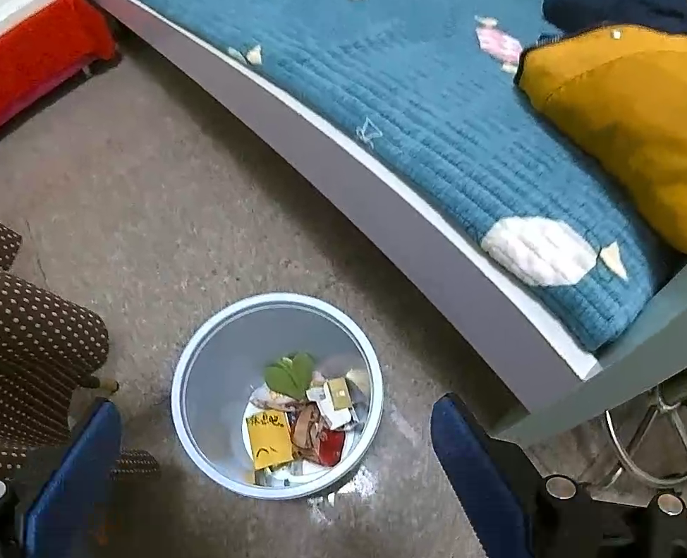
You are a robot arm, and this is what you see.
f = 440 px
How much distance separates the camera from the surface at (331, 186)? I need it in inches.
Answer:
The camera is 21.8 inches from the surface at (331, 186).
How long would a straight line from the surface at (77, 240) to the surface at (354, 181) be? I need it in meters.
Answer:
roughly 0.762 meters
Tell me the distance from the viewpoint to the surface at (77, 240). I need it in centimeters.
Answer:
Its depth is about 89.9 centimeters.
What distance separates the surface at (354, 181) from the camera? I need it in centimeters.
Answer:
About 49.3 centimeters.
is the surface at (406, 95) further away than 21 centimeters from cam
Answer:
Yes
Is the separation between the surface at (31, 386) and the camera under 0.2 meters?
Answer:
No
